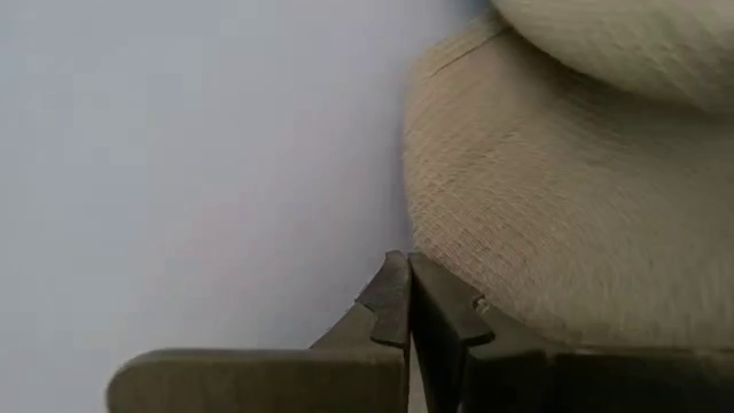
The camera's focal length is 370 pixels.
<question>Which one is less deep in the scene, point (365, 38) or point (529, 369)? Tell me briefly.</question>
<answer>That would be point (529, 369).</answer>
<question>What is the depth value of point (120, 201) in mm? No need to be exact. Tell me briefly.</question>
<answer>Looks like 128 millimetres.</answer>
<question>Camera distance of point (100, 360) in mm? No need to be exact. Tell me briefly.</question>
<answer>Estimated at 122 millimetres.</answer>
